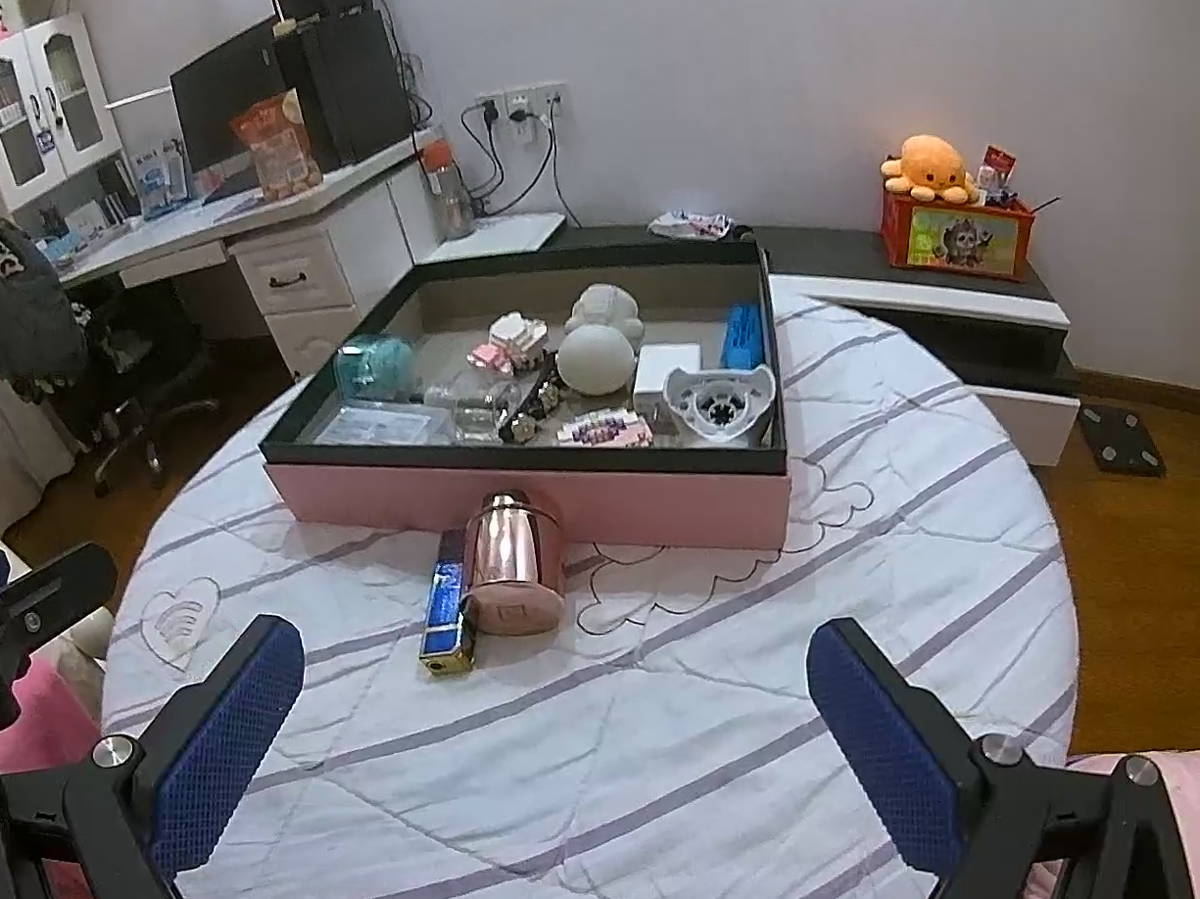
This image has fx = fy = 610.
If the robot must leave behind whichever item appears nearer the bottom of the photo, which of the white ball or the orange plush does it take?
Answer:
the orange plush
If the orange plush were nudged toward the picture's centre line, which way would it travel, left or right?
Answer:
left
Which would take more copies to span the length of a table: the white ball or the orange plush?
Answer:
the white ball
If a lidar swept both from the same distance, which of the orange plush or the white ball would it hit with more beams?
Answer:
the orange plush
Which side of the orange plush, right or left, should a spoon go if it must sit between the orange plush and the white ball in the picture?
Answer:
left
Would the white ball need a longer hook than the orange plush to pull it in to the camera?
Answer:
no
